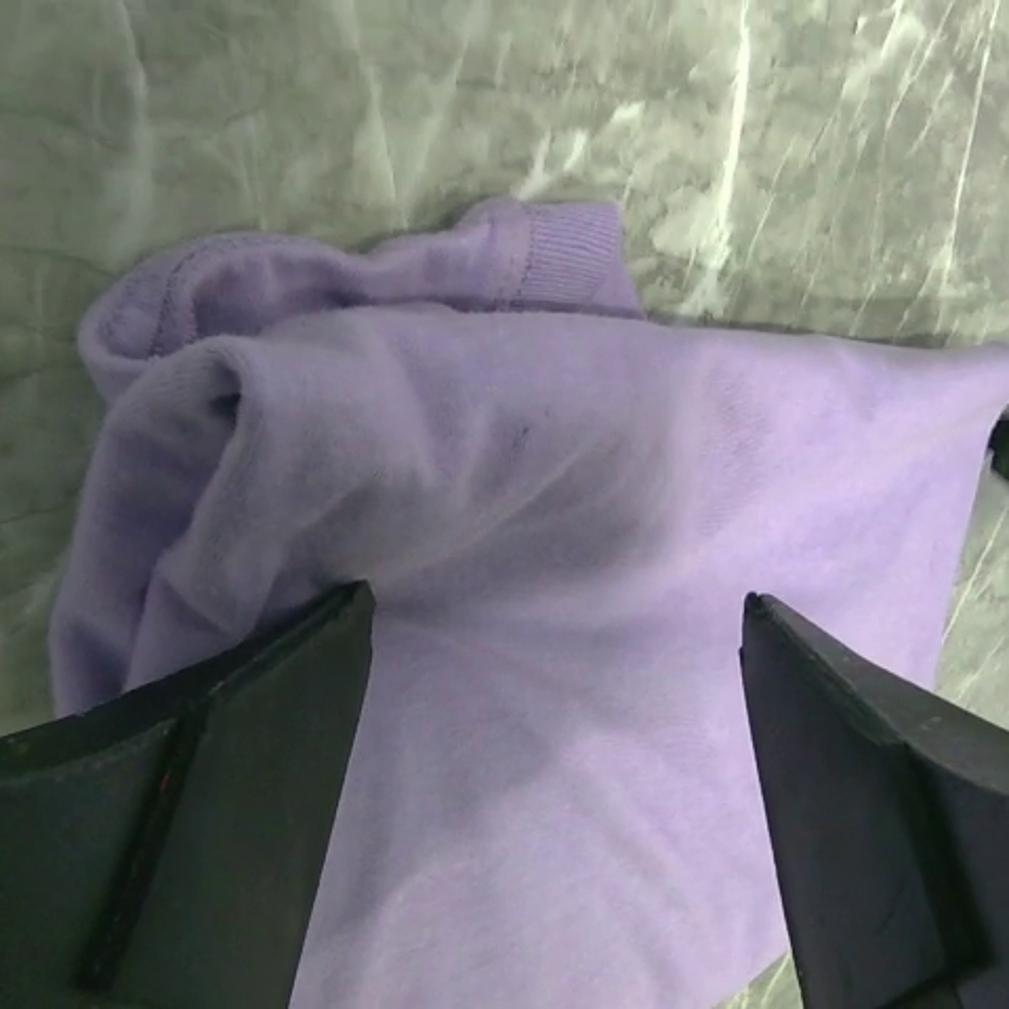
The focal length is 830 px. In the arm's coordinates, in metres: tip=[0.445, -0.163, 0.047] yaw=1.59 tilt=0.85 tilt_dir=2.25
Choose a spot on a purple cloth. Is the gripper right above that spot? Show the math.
Purple cloth: at (450, 419)
Spot straight below the gripper: (510, 582)
Offset right in the picture: about -0.017 m
Offset up in the picture: about 0.038 m
Picture right, in the arm's axes = (cos(yaw), sin(yaw)) = (cos(1.59), sin(1.59)) = (-0.019, 1.000)
Picture up, in the arm's axes = (-sin(yaw), cos(yaw)) = (-1.000, -0.019)
Move = offset right * picture right + offset up * picture up = -0.017 * (-0.019, 1.000) + 0.038 * (-1.000, -0.019) = (-0.038, -0.018) m
Goal = tip + move = (0.445, -0.163) + (-0.038, -0.018) = (0.407, -0.181) m
Distance to move = sqrt((-0.038)^2 + (-0.018)^2) = 0.042 m
Lined up (within 0.02 m)? 0.042 >= 0.02, so no
